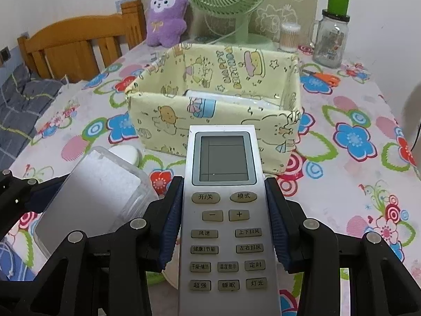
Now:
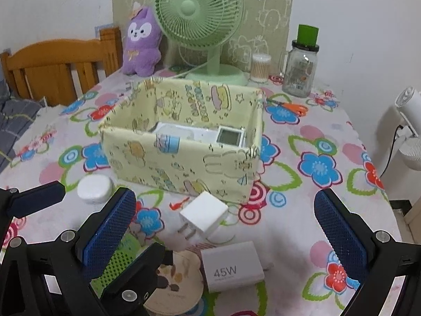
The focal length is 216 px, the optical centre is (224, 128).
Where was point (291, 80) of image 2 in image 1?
[322, 50]
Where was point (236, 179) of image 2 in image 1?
[274, 146]
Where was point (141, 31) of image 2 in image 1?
[165, 2]
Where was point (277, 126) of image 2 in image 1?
[310, 95]
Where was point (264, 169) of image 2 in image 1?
[299, 139]
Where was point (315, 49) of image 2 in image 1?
[346, 19]
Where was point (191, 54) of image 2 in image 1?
[217, 24]
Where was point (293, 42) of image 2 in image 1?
[324, 11]
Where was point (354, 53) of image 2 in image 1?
[384, 26]
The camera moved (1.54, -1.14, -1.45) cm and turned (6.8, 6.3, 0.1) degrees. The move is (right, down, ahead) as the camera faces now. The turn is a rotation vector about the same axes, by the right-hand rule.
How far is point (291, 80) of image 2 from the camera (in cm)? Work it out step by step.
In image 1: (322, 50)
Lens distortion: too large to triangulate
Depth by eye ~ 51.8 cm
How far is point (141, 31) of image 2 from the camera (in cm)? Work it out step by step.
In image 1: (165, 2)
Lens distortion: too large to triangulate
Depth by eye ~ 55.5 cm
